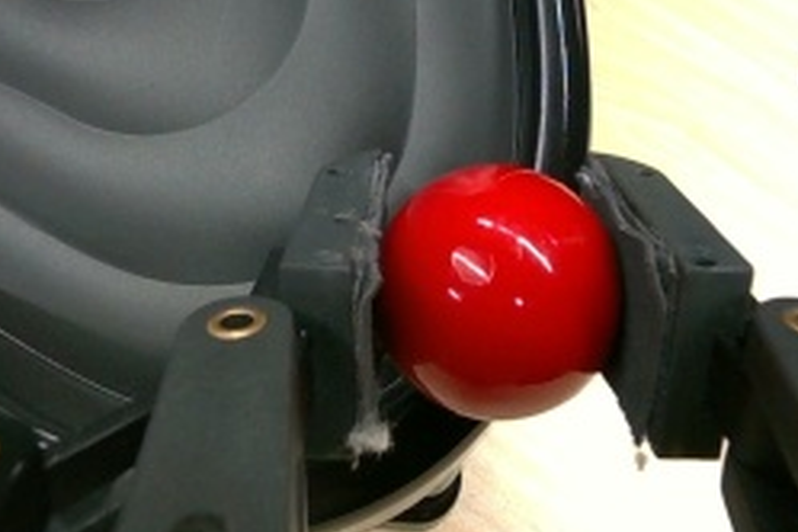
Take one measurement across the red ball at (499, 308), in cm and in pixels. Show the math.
Actual span ~ 3.2 cm
Edge pixels: (499, 165), (499, 418)
Apparent span = 418 - 165 = 253 px
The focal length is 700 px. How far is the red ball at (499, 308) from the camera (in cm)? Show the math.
Distance = focal length * actual span / apparent span = 700 * 3.2 / 253 = 8.9 cm
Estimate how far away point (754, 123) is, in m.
0.291
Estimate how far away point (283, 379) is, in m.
0.061
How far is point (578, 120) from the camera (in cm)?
12.8
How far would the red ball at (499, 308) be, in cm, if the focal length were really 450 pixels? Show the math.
Distance = focal length * actual span / apparent span = 450 * 3.2 / 253 = 5.7 cm
